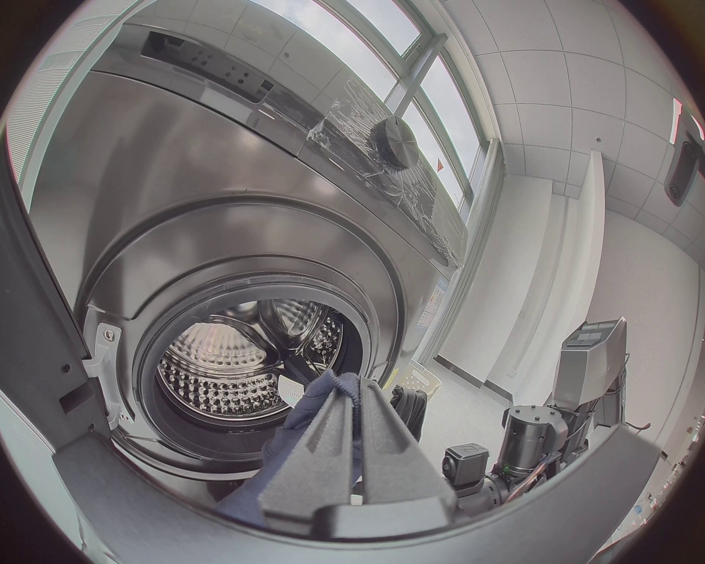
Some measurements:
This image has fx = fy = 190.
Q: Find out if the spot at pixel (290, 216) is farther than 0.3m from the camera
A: No.
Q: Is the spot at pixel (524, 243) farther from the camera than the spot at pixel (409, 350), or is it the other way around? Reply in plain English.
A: The spot at pixel (524, 243), by depth.
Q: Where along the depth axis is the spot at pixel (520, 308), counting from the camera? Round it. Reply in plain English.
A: 1.7m or so.
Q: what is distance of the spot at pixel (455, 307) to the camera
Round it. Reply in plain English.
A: Depth: 2.0m.
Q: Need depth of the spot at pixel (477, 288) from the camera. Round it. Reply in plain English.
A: Estimated at 2.1m.
